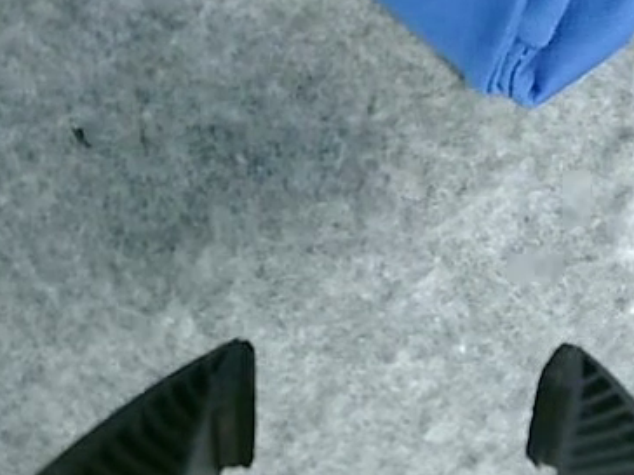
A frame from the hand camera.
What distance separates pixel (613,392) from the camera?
~4.4 inches
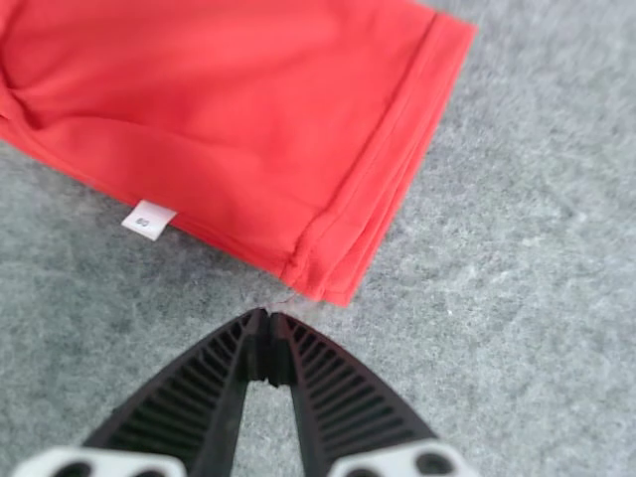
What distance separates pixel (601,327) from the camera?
~7.5 inches
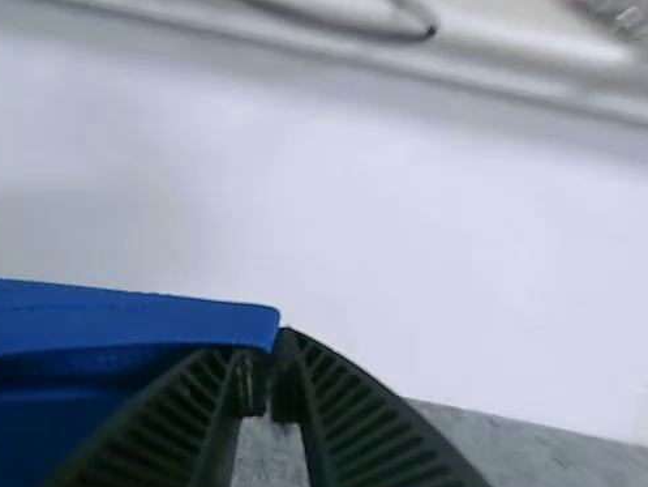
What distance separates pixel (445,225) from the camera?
~14.2 inches
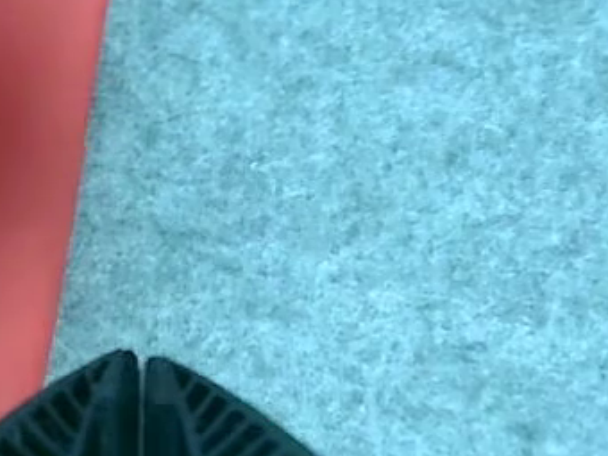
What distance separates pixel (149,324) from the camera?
~7.5 inches
